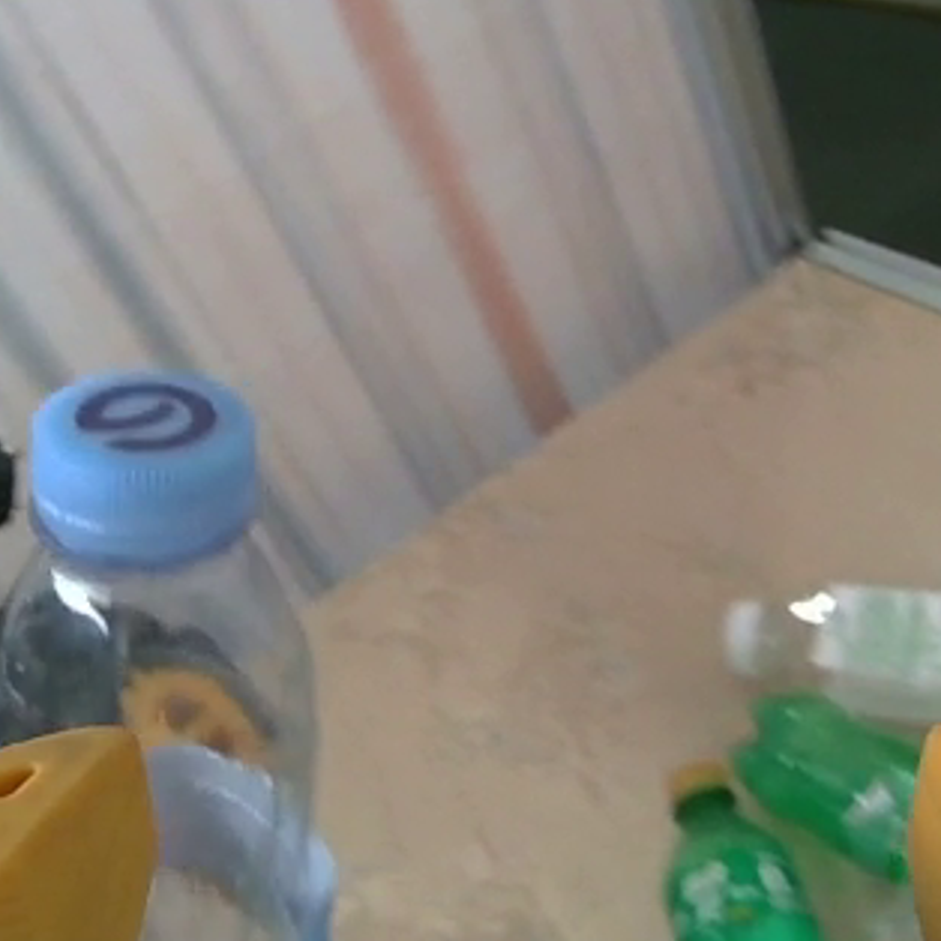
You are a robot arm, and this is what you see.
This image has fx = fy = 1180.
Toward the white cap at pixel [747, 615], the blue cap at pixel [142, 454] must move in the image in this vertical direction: down.
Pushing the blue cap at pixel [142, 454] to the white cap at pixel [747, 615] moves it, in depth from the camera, farther
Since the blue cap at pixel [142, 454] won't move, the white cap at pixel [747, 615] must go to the left in the image to meet it.
